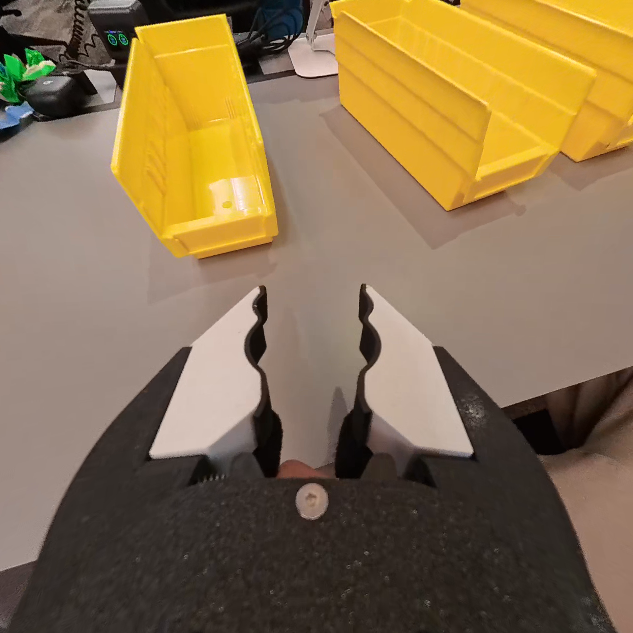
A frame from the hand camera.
Question: distance from camera to the surface at (121, 46)? Reply in plain English.
Answer: Its depth is about 432 mm.

Question: distance from camera to the surface at (62, 49)? Reply in plain English.
Answer: Its depth is about 2096 mm.

Question: distance from camera to the surface at (164, 439)? Reply in plain English.
Answer: Its depth is about 64 mm.

